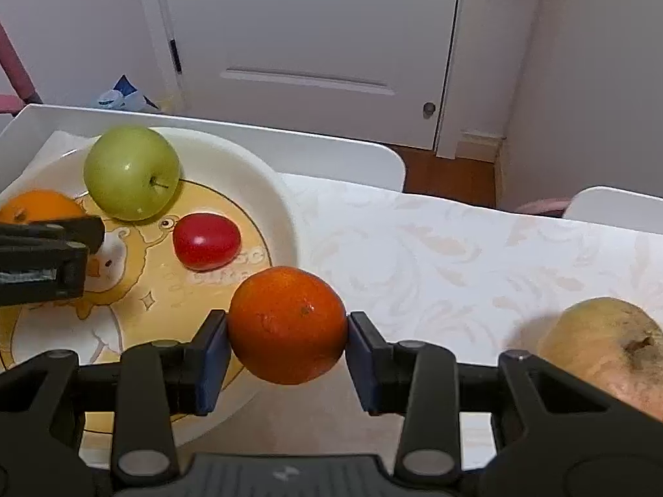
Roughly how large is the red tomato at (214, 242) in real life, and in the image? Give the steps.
Actual span ≈ 3.6 cm
Endpoints: (173, 242), (240, 242)
Apparent span = 240 − 173 = 67 px
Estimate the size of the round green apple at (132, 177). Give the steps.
Actual span ≈ 5.4 cm
Endpoints: (132, 126), (132, 221)
Apparent span = 221 − 126 = 95 px
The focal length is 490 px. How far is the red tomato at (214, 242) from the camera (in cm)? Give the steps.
Depth = focal length × actual span ÷ apparent span = 490 × 3.6 ÷ 67 = 26.3 cm
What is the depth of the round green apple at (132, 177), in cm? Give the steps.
Depth = focal length × actual span ÷ apparent span = 490 × 5.4 ÷ 95 = 27.9 cm
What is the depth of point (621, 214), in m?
0.25
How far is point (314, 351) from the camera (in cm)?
13.0
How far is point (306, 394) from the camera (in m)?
0.22
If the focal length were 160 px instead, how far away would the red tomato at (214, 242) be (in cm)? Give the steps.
Depth = focal length × actual span ÷ apparent span = 160 × 3.6 ÷ 67 = 8.6 cm
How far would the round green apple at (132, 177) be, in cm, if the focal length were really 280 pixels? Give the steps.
Depth = focal length × actual span ÷ apparent span = 280 × 5.4 ÷ 95 = 15.9 cm
